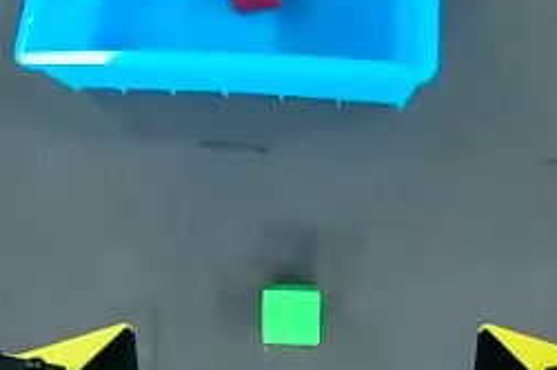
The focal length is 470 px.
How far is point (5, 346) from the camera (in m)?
0.254
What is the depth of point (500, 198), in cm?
27.0
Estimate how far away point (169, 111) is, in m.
0.277
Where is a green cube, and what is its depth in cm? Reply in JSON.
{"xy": [291, 322], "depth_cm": 23.3}
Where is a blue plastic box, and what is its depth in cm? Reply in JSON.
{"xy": [127, 7], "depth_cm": 28.7}
